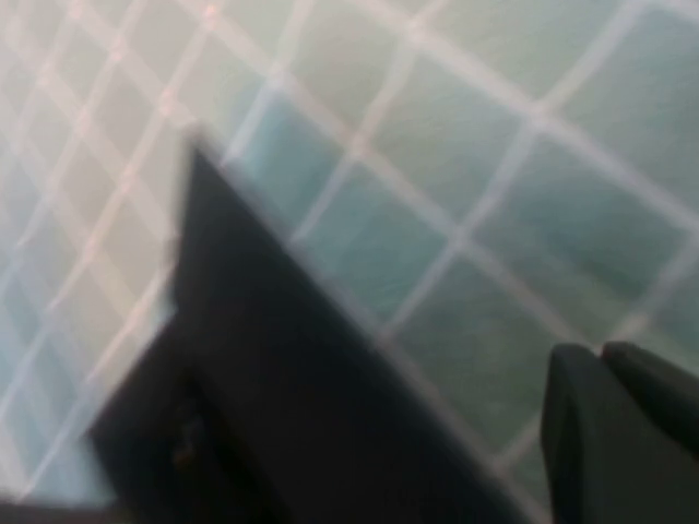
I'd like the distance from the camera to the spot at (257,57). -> About 314 mm
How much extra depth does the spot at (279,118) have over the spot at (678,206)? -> About 108 mm
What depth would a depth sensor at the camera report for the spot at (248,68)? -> About 317 mm
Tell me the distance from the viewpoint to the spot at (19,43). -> About 477 mm
